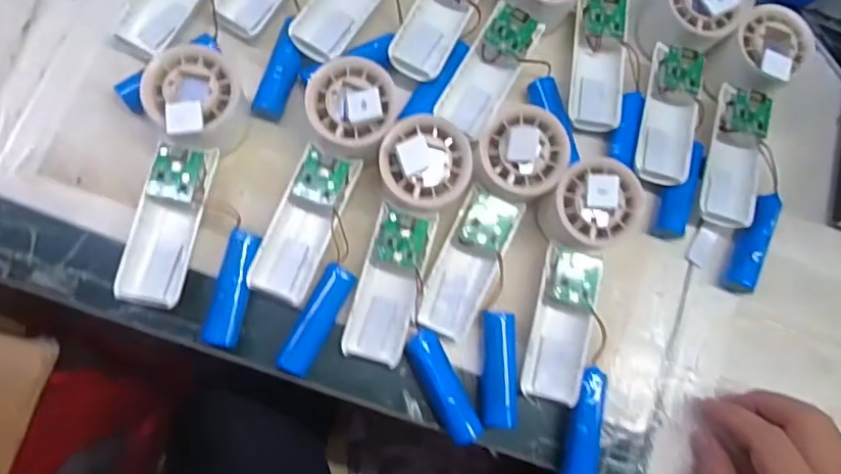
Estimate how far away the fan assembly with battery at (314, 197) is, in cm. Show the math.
Edges: (364, 58), (284, 301)
Physical size ≈ 16.1 cm
Size in the image = √((364 - 284)² + (301 - 58)²) = 256 px
Focal length ≈ 570 px
Distance = focal length · physical size / size in the image = 570 · 16.1 / 256 = 35.8 cm
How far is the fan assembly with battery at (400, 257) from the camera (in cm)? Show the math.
Edges: (441, 118), (367, 360)
Physical size ≈ 15.9 cm
Size in the image = √((441 - 367)² + (360 - 118)²) = 253 px
Distance = focal length · physical size / size in the image = 570 · 15.9 / 253 = 35.8 cm
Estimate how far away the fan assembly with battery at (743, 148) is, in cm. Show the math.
Edges: (778, 5), (721, 286)
Physical size ≈ 20.6 cm
Size in the image = √((778 - 721)² + (286 - 5)²) = 287 px
Distance = focal length · physical size / size in the image = 570 · 20.6 / 287 = 40.9 cm
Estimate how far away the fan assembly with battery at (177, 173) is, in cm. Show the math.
Edges: (207, 35), (205, 342)
Physical size ≈ 19.7 cm
Size in the image = √((207 - 205)² + (342 - 35)²) = 307 px
Distance = focal length · physical size / size in the image = 570 · 19.7 / 307 = 36.6 cm
